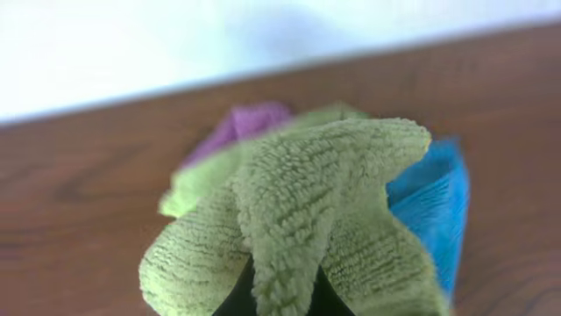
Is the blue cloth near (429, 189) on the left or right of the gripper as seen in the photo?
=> right
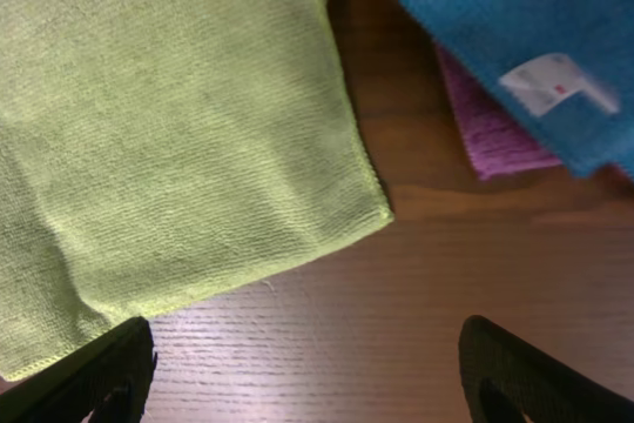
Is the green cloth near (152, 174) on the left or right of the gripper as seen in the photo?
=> left
